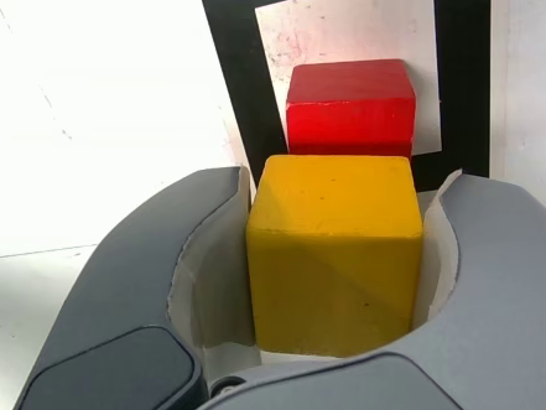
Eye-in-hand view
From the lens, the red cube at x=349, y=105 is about fifteen centimetres away.
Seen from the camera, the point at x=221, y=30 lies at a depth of eighteen centimetres.
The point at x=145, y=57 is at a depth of nineteen centimetres.
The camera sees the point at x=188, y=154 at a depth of twenty-one centimetres.
